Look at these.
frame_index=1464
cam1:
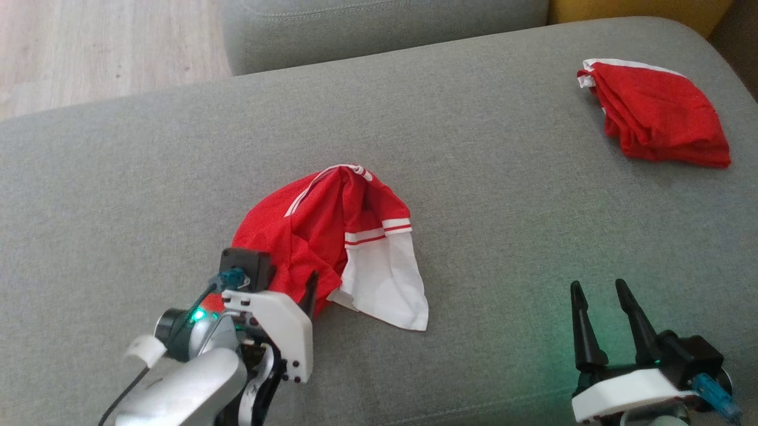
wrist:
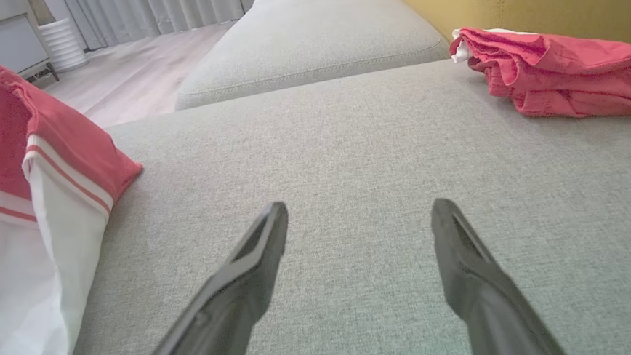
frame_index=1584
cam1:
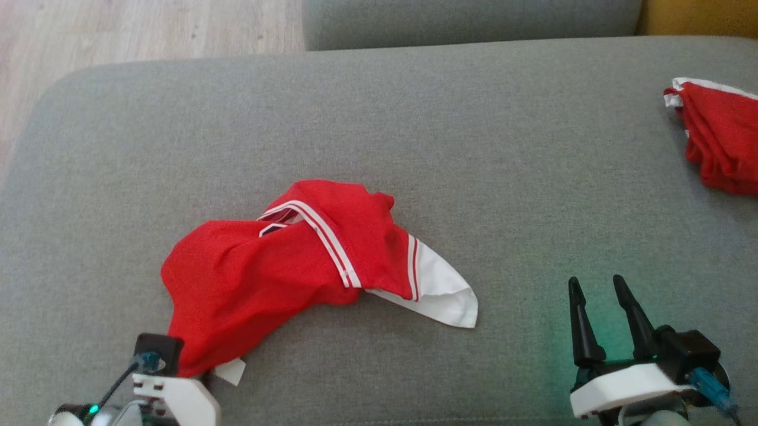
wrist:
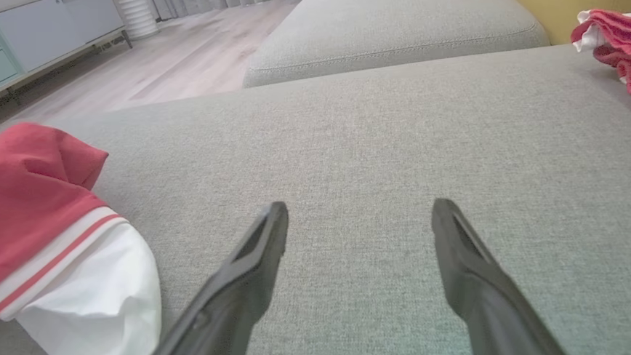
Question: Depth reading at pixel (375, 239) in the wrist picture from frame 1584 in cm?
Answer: 19.1

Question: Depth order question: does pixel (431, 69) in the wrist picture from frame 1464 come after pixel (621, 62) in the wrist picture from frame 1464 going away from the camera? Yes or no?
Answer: yes

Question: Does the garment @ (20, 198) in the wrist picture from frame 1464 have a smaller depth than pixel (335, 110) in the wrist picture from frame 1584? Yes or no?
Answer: yes

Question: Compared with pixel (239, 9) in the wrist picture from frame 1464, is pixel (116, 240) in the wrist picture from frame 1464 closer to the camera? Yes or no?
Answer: yes

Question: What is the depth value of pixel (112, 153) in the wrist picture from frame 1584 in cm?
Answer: 35.7

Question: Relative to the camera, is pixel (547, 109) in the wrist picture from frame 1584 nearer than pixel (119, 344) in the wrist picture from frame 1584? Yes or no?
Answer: no

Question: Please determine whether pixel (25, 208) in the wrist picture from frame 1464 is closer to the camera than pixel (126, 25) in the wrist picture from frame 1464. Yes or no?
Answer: yes

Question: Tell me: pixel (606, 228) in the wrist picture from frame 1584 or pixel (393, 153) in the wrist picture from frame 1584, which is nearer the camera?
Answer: pixel (606, 228) in the wrist picture from frame 1584

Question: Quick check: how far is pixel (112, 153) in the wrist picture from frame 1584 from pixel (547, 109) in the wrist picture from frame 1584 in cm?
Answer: 38.0

